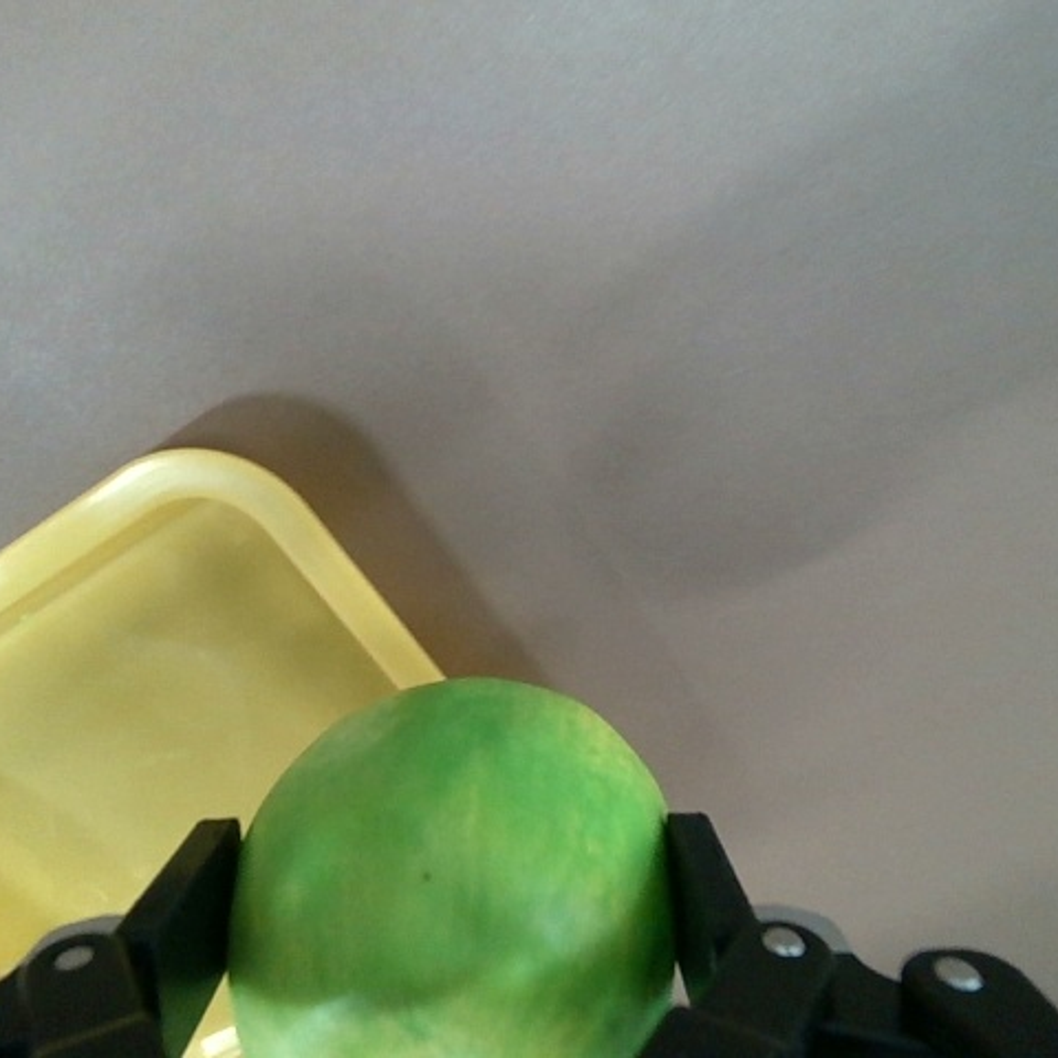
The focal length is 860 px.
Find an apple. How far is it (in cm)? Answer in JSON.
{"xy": [450, 869], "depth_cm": 12.5}
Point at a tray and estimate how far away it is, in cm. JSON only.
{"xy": [65, 642], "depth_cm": 28.5}
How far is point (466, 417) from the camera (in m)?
0.256
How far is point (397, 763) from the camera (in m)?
0.139
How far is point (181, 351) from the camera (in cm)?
24.8
